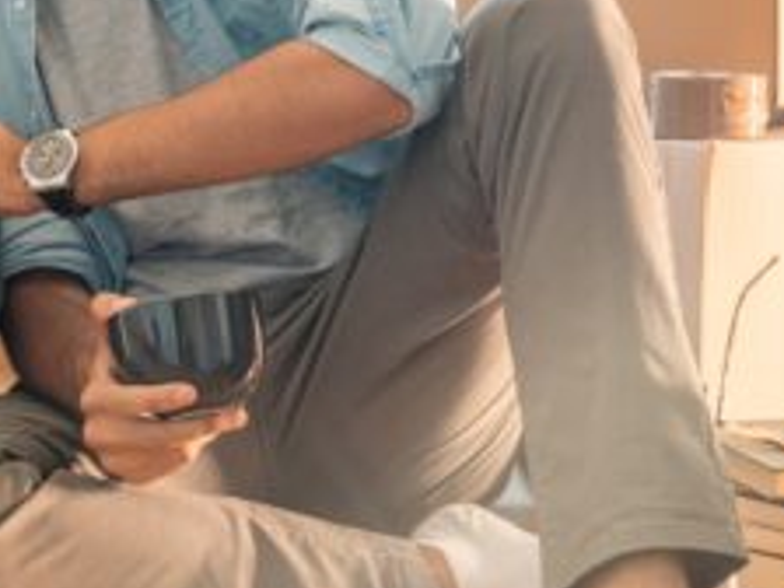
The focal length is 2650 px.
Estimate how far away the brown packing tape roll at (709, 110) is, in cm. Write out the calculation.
Edge pixels: (649, 104), (770, 104)
True size ≈ 9.9 cm
Apparent size = 770 - 649 = 121 px
Depth = focal length · true size / apparent size = 2650 · 9.9 / 121 = 216.8 cm
